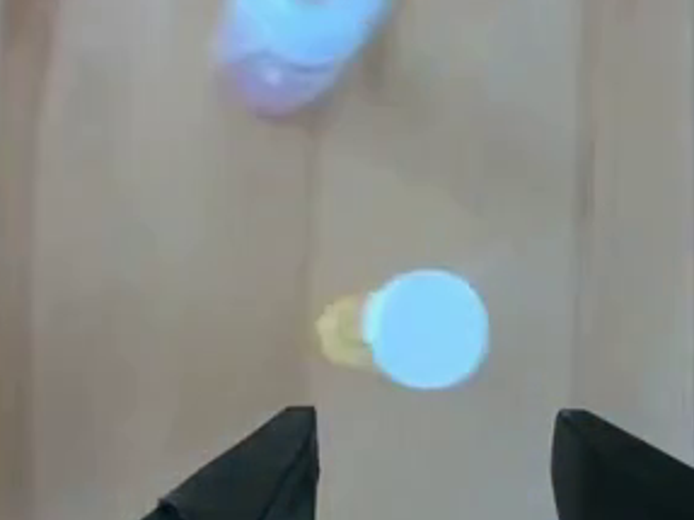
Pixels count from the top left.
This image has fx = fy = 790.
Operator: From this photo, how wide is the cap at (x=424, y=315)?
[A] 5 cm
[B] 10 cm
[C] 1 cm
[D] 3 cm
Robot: [D] 3 cm
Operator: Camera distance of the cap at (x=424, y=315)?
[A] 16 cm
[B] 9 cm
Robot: [A] 16 cm
